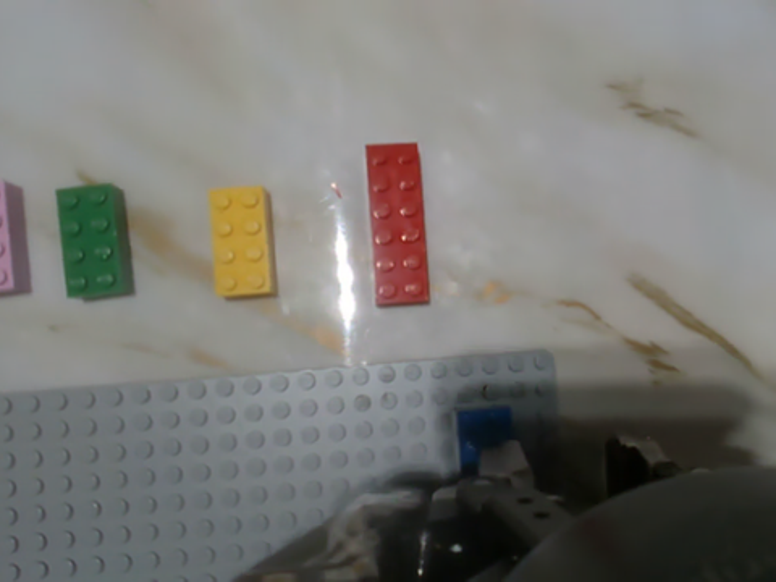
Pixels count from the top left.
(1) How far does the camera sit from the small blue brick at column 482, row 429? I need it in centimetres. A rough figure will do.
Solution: 21
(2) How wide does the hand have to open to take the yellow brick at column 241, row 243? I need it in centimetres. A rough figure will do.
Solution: 2
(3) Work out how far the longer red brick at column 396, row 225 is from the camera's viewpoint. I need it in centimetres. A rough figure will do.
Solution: 22
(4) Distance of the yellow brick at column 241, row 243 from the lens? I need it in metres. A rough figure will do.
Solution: 0.22
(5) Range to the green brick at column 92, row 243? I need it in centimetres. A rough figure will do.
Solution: 22
